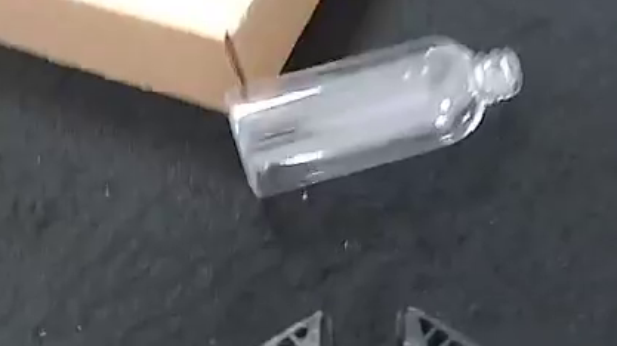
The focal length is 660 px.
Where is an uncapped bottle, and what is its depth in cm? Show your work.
Pixel: (360, 113)
Opposite edges: (236, 146), (521, 69)
Size in pixels = sqrt((521 - 236)**2 + (146 - 69)**2) = 295 px
Real size ~ 11.6 cm
Distance from the camera = focal length * real size / size in pixels = 660 * 11.6 / 295 = 26.0 cm
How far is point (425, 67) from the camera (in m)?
0.25
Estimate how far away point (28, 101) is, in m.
0.28
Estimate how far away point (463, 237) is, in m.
0.25
